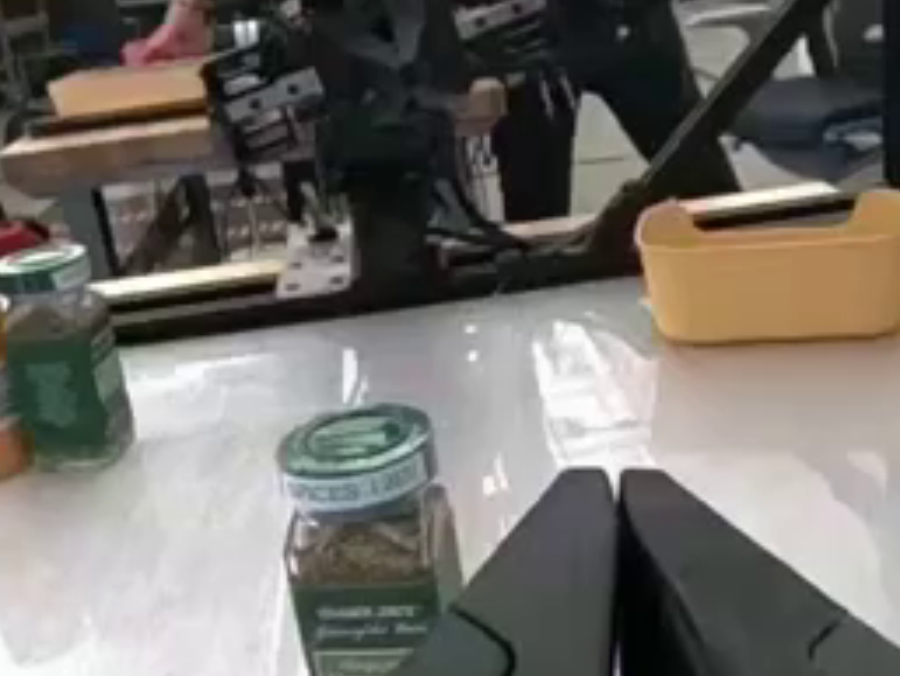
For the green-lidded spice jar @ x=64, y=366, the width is 5.0 cm.
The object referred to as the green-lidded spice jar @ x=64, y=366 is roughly 11.2 cm long.
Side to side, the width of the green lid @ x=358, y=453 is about 4.0 cm.
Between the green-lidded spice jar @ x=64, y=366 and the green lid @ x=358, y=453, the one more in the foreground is the green lid.
